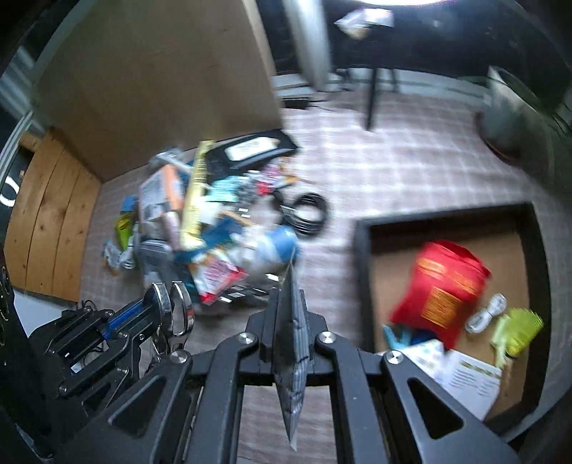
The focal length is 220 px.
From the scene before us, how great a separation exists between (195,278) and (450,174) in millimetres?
401

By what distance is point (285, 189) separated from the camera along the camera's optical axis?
0.31 m

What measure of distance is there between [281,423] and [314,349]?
24.6cm

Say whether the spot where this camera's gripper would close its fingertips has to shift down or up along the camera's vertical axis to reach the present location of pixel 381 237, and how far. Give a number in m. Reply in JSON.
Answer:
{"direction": "up", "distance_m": 0.037}

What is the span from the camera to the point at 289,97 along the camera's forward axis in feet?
1.25

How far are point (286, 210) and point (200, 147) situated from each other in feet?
0.75

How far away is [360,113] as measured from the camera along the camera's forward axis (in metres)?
0.33

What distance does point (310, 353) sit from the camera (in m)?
0.07

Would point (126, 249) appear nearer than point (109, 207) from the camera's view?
Yes

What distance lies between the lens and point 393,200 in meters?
0.28

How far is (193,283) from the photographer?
0.865ft

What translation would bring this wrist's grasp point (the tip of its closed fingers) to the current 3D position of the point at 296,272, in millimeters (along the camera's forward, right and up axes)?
(146, 11, -7)

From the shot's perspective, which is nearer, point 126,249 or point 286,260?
point 286,260

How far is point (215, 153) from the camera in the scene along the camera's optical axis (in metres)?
0.33

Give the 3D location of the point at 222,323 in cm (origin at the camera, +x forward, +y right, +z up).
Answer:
(27.5, -8.8, -11.8)

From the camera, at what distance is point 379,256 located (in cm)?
25.6

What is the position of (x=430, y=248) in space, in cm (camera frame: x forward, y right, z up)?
(22.0, 17.0, -1.3)

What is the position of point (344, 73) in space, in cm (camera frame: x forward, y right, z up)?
(36.8, 12.5, 35.8)

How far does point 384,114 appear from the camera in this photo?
0.32m

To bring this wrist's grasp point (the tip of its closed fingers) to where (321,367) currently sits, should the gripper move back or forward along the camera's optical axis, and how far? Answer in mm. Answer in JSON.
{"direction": "back", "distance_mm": 61}

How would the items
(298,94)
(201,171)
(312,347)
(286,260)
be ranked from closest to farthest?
(312,347)
(286,260)
(201,171)
(298,94)

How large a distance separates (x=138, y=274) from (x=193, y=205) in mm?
191

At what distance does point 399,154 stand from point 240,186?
0.25 meters

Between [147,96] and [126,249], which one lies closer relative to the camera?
[147,96]

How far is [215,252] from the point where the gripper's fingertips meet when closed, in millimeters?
158

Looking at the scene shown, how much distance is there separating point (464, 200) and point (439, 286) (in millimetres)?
162

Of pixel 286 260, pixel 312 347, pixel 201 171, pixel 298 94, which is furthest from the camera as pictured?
pixel 298 94
